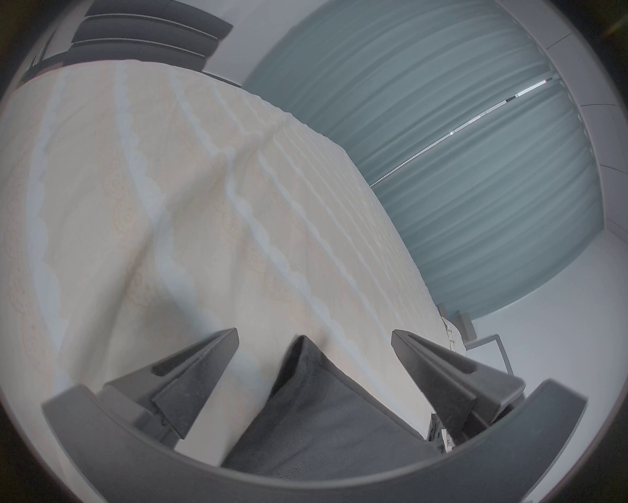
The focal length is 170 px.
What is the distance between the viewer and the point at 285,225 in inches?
6.73

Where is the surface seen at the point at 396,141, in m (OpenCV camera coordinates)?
(0.597, -0.784, 1.013)

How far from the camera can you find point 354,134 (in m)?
1.10

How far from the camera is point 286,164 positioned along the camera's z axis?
24.1 cm

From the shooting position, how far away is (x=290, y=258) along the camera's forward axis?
0.15 m

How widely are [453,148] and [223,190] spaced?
4.754ft

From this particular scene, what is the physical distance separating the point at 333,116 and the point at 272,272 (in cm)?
146.2

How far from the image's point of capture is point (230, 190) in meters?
0.13

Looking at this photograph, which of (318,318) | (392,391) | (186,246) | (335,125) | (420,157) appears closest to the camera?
(186,246)

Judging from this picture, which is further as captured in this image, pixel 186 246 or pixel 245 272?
pixel 245 272

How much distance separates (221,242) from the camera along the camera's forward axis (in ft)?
0.35

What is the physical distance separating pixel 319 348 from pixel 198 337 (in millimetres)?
92

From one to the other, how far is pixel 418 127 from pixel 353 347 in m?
1.41

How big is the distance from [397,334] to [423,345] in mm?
19

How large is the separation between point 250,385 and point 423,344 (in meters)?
0.09

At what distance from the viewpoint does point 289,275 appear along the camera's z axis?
0.469 feet

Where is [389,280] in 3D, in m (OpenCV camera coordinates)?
(0.172, 0.065, 0.361)

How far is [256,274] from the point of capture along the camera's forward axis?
119 millimetres

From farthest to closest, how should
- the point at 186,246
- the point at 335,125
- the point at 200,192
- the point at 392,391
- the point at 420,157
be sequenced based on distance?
the point at 335,125
the point at 420,157
the point at 392,391
the point at 200,192
the point at 186,246

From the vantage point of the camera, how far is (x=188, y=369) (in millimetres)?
47

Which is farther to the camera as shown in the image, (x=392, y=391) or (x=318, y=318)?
(x=392, y=391)

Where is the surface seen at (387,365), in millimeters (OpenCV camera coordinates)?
(100, 154, 192)

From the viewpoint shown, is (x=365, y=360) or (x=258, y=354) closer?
(x=258, y=354)
